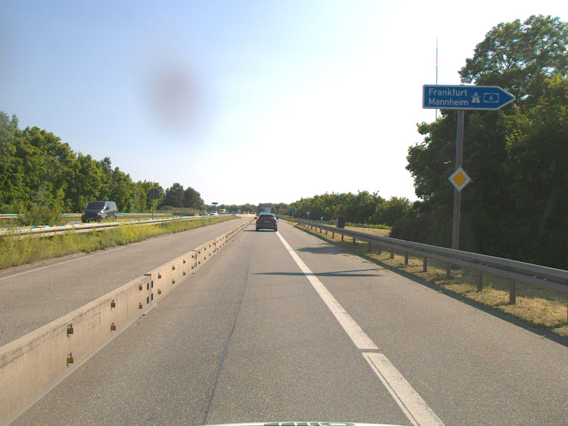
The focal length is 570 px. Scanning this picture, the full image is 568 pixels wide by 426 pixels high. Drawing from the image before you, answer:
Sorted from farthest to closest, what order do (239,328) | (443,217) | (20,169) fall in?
(20,169) > (443,217) > (239,328)

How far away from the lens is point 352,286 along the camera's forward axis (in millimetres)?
12597

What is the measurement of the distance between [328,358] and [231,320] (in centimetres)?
241

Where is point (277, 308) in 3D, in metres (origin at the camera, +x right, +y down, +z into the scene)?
(-0.11, 1.51, 9.54)

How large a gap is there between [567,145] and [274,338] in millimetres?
20285

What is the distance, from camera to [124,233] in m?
27.5

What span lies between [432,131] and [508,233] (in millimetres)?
9707

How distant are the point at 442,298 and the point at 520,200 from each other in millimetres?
16273

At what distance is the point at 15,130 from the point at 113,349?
5144 cm

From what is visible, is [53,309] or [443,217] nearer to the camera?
[53,309]

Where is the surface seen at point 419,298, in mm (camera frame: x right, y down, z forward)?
(2583, 1550, 10930)

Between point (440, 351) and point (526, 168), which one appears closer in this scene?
point (440, 351)

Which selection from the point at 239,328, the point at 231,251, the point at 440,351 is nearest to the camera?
the point at 440,351

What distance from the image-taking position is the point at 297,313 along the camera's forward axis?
902 centimetres

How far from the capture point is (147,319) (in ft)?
27.4

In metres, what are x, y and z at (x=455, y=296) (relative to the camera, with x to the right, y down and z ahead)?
(3.36, 1.55, 11.27)

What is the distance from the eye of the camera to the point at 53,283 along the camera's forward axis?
12.6 meters

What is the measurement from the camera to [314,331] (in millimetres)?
7784

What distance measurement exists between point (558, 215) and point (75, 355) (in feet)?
74.4

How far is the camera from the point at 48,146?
2616 inches

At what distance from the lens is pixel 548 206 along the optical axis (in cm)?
2429

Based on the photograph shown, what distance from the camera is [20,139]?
57.7 m

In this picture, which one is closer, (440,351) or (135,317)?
(440,351)
